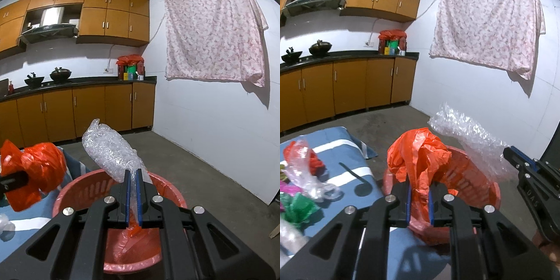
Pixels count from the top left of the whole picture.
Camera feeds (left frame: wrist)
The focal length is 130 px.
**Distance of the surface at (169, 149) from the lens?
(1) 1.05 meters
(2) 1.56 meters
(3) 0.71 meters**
(2)

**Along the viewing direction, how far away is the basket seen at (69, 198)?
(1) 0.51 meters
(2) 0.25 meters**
(2)

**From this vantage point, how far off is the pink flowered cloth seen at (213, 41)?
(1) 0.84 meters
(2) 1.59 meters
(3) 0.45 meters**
(1)

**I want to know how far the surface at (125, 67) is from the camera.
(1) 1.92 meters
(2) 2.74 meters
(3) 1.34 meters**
(1)

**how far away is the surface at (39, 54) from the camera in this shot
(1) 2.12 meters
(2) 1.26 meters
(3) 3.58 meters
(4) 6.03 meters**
(2)

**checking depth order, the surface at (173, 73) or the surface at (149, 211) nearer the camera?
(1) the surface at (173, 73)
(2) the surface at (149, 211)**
(2)

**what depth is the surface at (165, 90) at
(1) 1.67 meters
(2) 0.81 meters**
(1)

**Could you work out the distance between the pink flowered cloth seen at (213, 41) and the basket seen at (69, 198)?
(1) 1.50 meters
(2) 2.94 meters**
(1)

